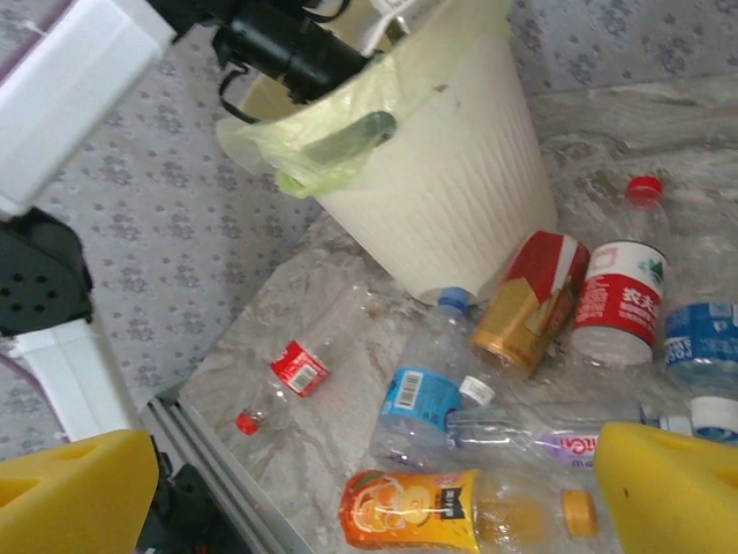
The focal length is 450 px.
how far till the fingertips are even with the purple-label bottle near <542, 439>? 18.9 cm along the approach axis.
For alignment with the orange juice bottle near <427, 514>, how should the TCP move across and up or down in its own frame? It's 4.4 cm right and 24.3 cm down in the gripper's frame.
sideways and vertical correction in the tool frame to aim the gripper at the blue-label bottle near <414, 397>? The in-plane displacement from the gripper axis to the blue-label bottle near <414, 397> amounts to 4.0 cm right and 20.2 cm down.
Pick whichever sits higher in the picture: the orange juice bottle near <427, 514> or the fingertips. The fingertips are higher in the picture.
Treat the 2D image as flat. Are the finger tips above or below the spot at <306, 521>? In the 2D image, the finger tips are above the spot at <306, 521>.
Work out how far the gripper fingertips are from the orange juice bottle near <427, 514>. Looks like 29.9 cm.
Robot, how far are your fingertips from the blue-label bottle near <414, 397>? Around 32.8 cm to the blue-label bottle near <414, 397>.
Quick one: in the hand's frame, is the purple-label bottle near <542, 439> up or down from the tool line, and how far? It's 18.7 cm down in the gripper's frame.
